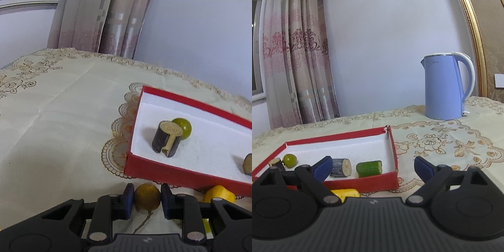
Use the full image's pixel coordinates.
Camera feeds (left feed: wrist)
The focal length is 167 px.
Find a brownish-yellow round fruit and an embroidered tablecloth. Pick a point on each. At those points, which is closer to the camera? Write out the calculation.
Brownish-yellow round fruit: pixel (147, 197), depth ≈ 13.0 cm
Embroidered tablecloth: pixel (49, 124), depth ≈ 20.3 cm
Depths: 13.0 < 20.3
Answer: brownish-yellow round fruit
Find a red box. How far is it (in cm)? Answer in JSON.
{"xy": [171, 175], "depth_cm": 17.4}
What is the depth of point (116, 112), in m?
0.268
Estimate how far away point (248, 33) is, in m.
0.733
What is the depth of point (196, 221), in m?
0.071
